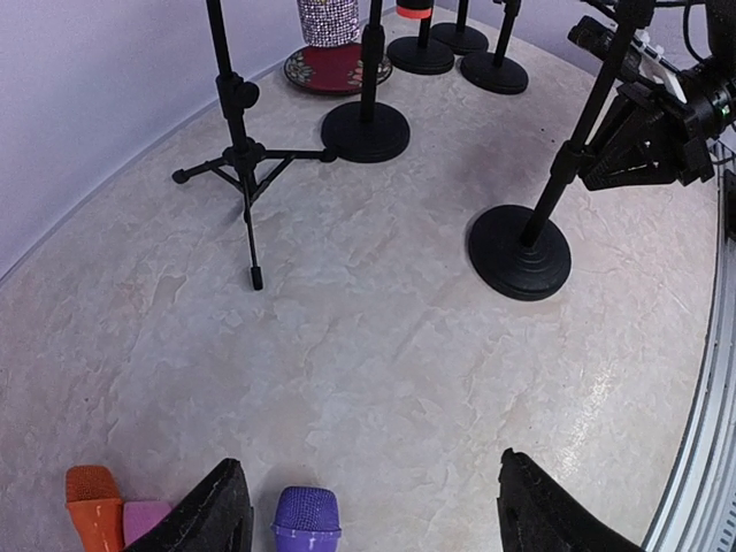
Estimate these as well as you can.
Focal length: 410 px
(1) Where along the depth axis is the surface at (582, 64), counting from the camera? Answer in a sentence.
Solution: The estimated depth of the surface at (582, 64) from the camera is 70 cm.
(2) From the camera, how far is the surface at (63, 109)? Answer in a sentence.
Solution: The distance from the camera to the surface at (63, 109) is 35 cm.
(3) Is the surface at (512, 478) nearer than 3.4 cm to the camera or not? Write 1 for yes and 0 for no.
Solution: 0
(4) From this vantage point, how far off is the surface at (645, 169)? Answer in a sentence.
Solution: Relative to the camera, the surface at (645, 169) sits at a depth of 26 cm.
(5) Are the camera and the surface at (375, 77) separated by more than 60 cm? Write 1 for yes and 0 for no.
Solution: 0
